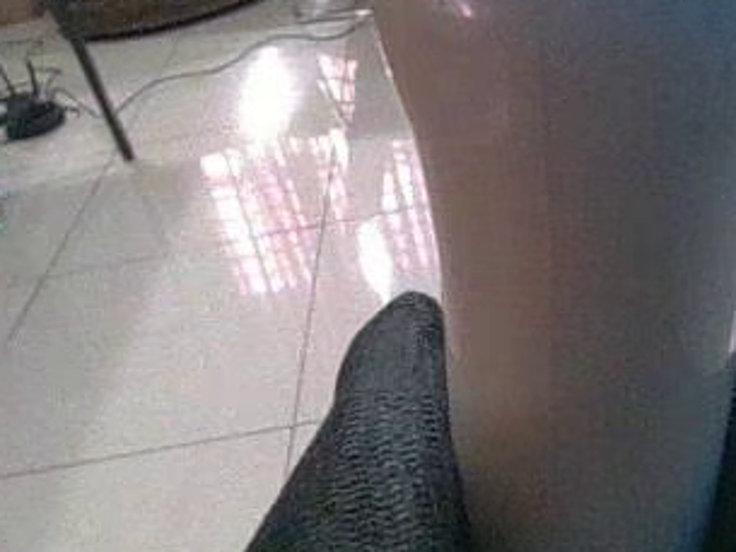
The point at [717, 384] has a depth from the camera of 6.2 centimeters.
The point at [727, 529] sits 6.8 centimeters from the camera.
From the viewpoint of this photo, the point at [679, 468] is 6.3 centimeters away.
The camera sees the point at [339, 536] at a depth of 6.1 centimeters.
Measured point to point, the point at [445, 447] and the point at [339, 536] are 1.1 centimeters apart.
The camera sees the point at [734, 254] at a depth of 5.8 centimeters.
